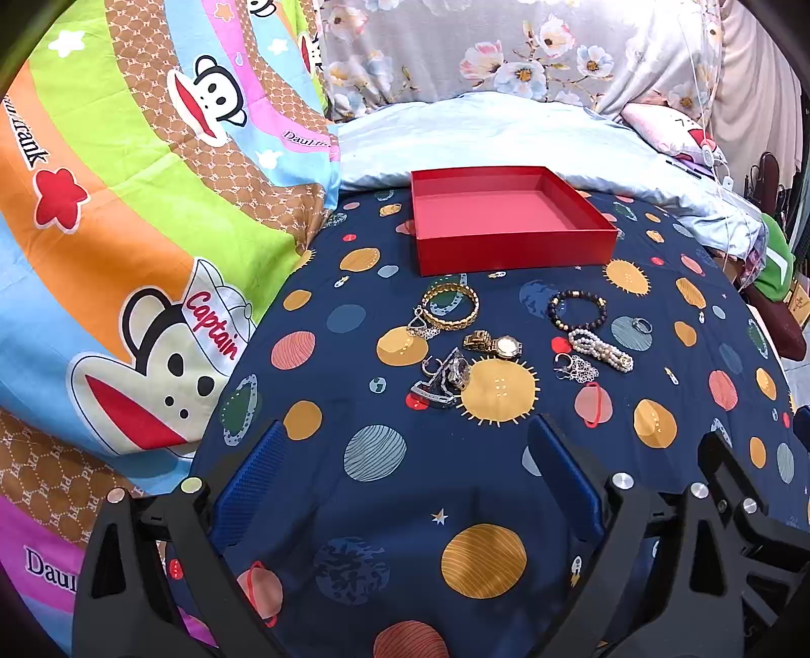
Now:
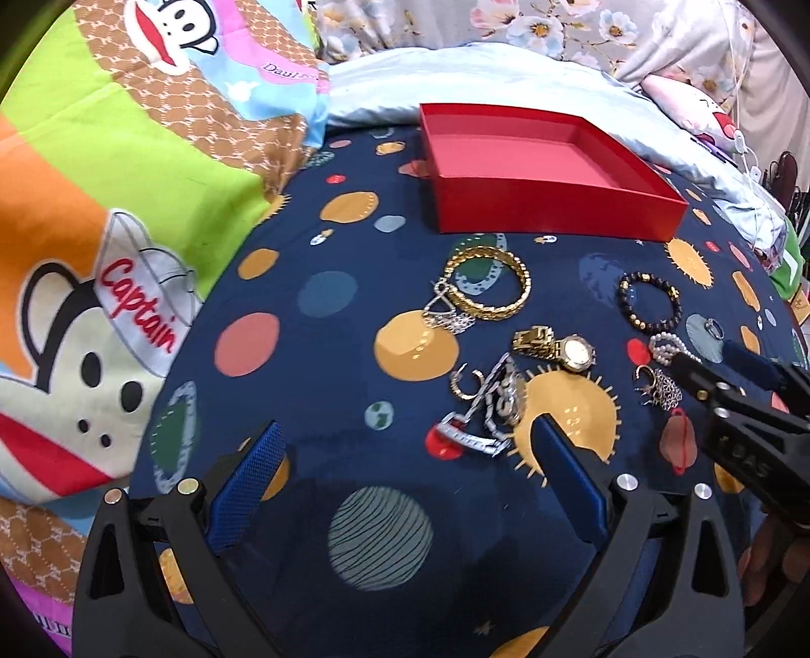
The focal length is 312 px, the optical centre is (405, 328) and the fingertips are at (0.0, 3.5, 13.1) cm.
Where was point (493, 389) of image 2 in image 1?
[446, 368]
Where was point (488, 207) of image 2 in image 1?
[454, 256]
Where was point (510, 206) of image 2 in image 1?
[470, 254]
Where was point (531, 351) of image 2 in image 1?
[474, 346]
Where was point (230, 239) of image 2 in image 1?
[273, 283]
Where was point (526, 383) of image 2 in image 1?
[471, 366]
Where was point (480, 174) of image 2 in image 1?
[448, 234]
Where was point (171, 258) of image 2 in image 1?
[236, 294]
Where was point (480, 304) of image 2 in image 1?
[443, 320]
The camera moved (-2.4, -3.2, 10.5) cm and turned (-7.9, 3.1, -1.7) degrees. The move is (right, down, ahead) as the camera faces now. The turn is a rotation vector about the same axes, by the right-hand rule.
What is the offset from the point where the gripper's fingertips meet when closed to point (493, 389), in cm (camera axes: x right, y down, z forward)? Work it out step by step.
Match in image 1: (446, 368)
Lens distortion: small
Without the rotation = (446, 368) rotated by (7.9, -3.1, 1.7) degrees = (428, 326)
Parallax in x = 428 - 493 = -65 px
Pixels from centre = 428 - 405 = 23 px
Depth = (focal length · move right - pixels from centre · move ahead) / parallax = (312 · (-2.4) - 23 · 10.5) / (-65) = (-748.8 - 241.5) / (-65) = -990.3 / (-65) = 15.2 cm
Right of the camera ≈ 4.5 cm
Down from the camera ≈ 3.1 cm
Offset = (right, down, depth) - fingertips = (4.5, 3.1, 15.2) - (0.0, 3.5, 13.1) = (4.5, -0.4, 2.1) cm
Between the fingers? no
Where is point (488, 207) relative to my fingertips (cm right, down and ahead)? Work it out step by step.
Match in image 1: (454, 256)
Lens distortion: too large to triangulate
Depth ≈ 20.8 cm
Right of the camera ≈ 6.0 cm
Down from the camera ≈ -8.8 cm
Offset = (right, down, depth) - fingertips = (6.0, -8.8, 20.8) - (0.0, 3.5, 13.1) = (6.0, -12.3, 7.7) cm
Between the fingers? no
